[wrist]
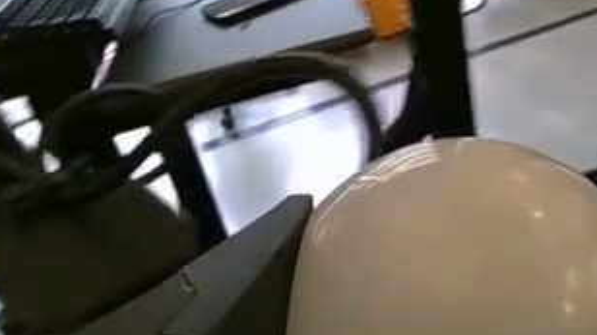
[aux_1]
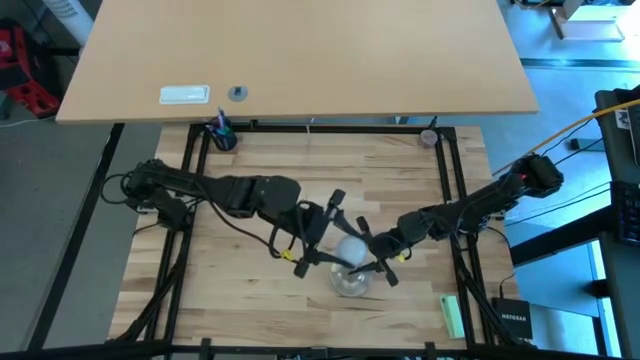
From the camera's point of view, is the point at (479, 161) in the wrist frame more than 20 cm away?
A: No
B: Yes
A
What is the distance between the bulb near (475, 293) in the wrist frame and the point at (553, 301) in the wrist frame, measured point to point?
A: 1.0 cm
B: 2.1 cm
A
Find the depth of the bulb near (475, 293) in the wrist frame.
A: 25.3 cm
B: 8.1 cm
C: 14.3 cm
B
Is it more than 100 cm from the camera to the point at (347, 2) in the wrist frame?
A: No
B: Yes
A
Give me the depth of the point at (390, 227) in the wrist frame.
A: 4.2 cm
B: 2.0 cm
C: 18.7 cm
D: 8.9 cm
D
